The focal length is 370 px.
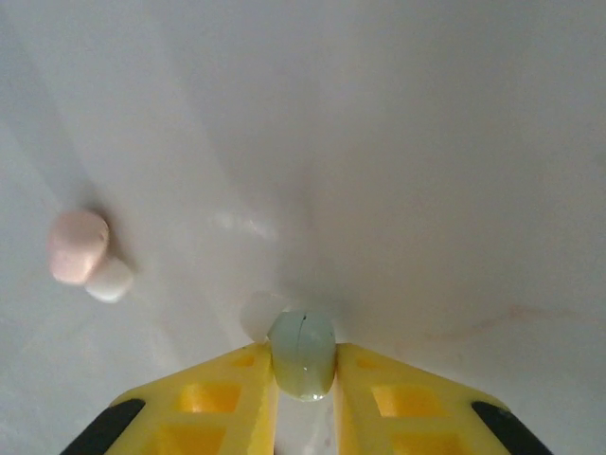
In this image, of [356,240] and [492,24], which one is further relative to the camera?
[356,240]

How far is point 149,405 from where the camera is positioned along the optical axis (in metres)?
0.06

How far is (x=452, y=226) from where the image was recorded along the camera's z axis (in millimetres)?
74

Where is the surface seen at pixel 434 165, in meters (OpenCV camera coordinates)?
(0.025, -0.011, 0.069)

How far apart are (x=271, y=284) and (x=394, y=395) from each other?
1.54 inches

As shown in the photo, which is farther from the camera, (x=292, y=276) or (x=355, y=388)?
(x=292, y=276)

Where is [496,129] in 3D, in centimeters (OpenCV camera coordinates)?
(3.4, -1.7, 6.4)

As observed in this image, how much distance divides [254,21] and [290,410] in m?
0.11

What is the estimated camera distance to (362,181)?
75mm

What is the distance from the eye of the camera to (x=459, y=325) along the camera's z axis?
0.08 meters

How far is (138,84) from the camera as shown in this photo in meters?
0.08

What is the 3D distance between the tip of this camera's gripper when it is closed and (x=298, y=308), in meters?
0.01

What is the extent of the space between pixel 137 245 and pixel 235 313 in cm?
3.3

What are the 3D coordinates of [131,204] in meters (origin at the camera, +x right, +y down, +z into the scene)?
(-0.044, -0.006, 0.096)

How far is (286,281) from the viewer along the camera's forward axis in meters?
0.09

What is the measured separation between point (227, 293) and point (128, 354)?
0.06m

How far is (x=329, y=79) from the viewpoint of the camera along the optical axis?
0.223 feet

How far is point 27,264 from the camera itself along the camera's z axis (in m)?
0.12

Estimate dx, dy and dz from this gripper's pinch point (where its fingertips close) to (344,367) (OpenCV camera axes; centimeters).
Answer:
(0.8, -0.5, -1.7)

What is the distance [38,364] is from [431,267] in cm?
16.1

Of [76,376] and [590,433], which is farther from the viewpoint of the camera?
[76,376]

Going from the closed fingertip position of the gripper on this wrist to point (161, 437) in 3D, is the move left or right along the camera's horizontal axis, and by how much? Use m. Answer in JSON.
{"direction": "left", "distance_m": 0.023}

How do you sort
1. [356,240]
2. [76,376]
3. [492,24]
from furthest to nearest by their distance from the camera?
[76,376], [356,240], [492,24]

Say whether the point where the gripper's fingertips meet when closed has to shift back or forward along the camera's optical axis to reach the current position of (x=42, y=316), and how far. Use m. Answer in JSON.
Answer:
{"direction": "forward", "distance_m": 0.040}

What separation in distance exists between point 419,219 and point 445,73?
28 mm

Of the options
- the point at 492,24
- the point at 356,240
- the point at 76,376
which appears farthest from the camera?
the point at 76,376

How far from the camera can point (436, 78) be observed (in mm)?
63
